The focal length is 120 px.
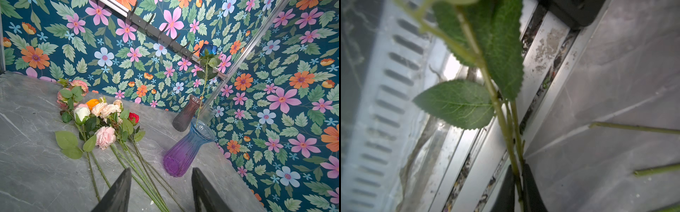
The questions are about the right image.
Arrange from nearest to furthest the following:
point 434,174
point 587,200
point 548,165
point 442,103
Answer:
1. point 442,103
2. point 434,174
3. point 548,165
4. point 587,200

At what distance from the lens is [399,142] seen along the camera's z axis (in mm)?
88

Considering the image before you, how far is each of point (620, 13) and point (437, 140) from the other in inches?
6.67

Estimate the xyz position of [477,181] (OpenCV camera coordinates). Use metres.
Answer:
(-0.039, 0.071, 0.113)

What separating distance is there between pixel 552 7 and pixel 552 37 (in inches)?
0.68

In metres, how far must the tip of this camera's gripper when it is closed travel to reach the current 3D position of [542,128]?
0.039

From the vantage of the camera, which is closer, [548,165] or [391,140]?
[391,140]

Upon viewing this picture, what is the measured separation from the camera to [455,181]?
108mm

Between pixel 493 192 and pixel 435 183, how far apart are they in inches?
2.14

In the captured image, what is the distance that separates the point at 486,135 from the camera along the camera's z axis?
0.101m

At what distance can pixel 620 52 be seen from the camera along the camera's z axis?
0.329ft

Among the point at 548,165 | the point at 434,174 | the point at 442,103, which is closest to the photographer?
the point at 442,103

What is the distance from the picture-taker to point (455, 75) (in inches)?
3.25

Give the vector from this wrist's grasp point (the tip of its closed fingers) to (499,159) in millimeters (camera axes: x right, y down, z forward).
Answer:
(-16, -1, 16)

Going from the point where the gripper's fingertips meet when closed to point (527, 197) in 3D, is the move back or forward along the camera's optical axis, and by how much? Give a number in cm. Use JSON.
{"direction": "back", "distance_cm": 3.5}

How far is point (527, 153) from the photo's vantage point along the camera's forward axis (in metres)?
0.115

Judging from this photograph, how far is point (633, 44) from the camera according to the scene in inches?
3.95

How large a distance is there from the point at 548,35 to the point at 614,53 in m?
0.060

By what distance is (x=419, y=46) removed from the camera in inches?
2.93

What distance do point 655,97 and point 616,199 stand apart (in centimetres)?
13.1

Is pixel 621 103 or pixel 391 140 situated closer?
pixel 391 140

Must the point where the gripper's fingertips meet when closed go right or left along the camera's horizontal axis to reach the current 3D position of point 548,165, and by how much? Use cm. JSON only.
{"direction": "right", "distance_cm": 3.2}

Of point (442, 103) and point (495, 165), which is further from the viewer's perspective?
point (495, 165)

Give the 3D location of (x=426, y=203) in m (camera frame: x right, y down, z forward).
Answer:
(-0.084, 0.087, 0.108)

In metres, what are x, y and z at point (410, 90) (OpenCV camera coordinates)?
(-0.073, -0.008, 0.080)

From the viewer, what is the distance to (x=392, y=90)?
78 millimetres
